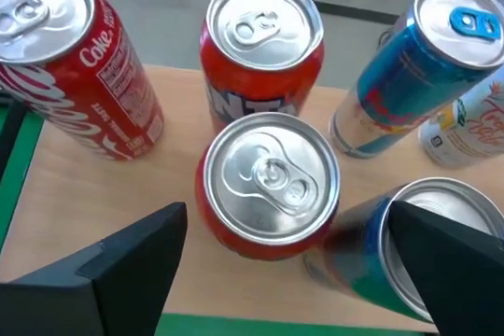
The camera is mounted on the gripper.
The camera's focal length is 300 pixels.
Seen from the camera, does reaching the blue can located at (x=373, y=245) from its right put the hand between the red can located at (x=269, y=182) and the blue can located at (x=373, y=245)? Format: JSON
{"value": "no"}
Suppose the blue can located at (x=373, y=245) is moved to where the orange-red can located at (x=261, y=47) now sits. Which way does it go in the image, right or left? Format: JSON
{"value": "left"}
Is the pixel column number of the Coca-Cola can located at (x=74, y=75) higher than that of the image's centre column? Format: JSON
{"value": "no"}
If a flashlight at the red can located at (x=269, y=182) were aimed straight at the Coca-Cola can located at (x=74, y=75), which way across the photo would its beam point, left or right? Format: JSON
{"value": "left"}
